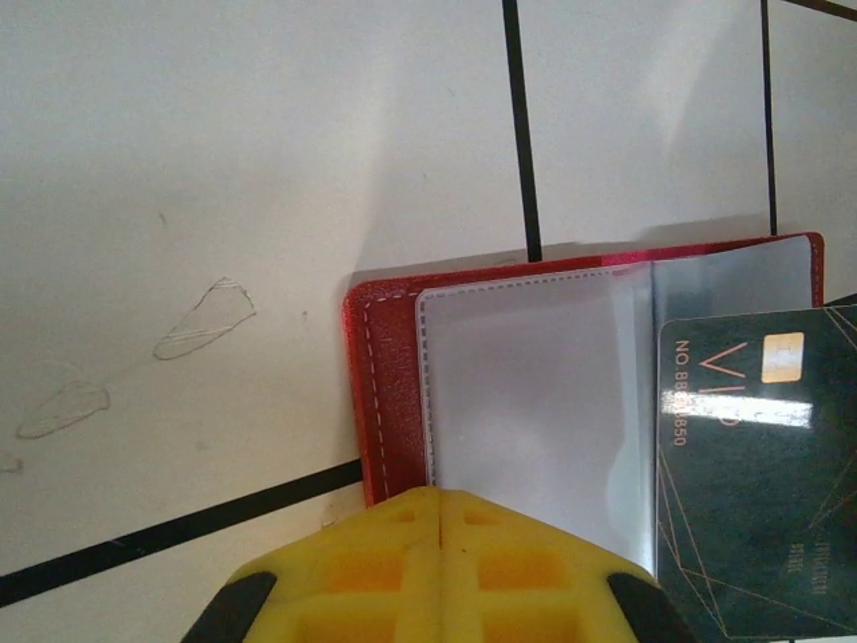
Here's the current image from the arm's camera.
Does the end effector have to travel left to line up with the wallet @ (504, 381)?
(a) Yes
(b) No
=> (b) No
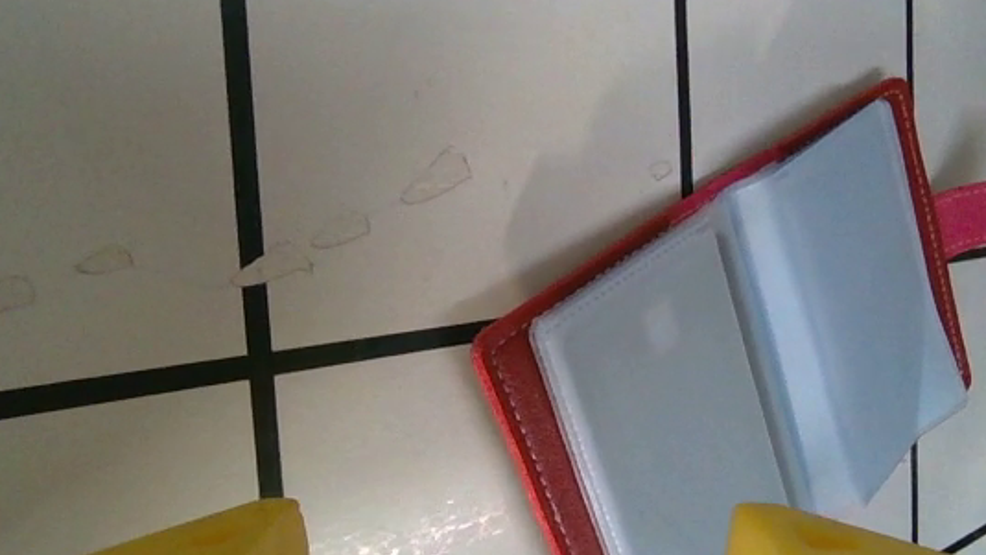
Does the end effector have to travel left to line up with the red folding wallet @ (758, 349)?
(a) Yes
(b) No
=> (b) No
